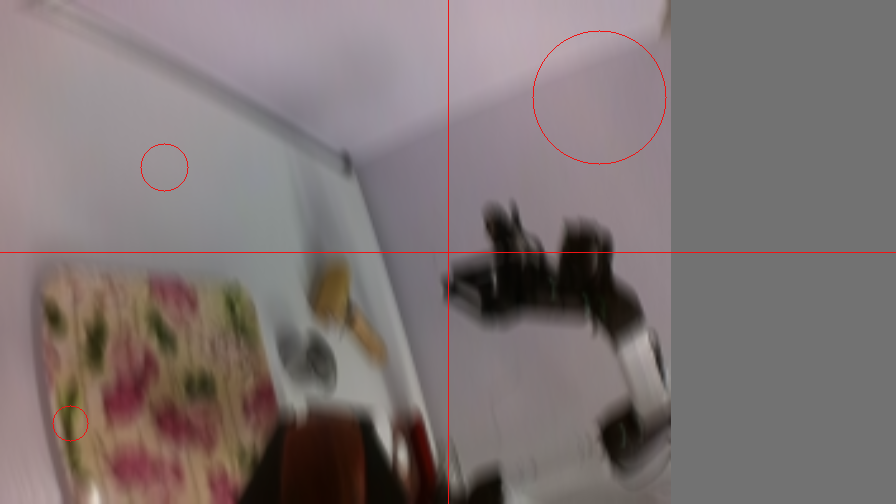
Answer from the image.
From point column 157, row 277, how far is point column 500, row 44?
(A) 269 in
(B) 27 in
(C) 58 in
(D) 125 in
(B) 27 in
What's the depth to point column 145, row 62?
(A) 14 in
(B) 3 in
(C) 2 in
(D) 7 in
(A) 14 in
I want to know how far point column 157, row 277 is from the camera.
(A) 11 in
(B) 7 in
(A) 11 in
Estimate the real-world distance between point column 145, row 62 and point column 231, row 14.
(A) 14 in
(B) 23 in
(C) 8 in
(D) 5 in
(D) 5 in
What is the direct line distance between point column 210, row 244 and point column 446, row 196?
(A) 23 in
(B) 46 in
(A) 23 in
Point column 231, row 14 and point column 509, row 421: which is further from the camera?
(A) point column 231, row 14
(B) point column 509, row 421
(B) point column 509, row 421
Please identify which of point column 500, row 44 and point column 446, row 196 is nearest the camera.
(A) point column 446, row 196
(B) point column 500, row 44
(B) point column 500, row 44
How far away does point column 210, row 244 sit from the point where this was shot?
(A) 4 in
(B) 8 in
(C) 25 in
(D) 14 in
(D) 14 in
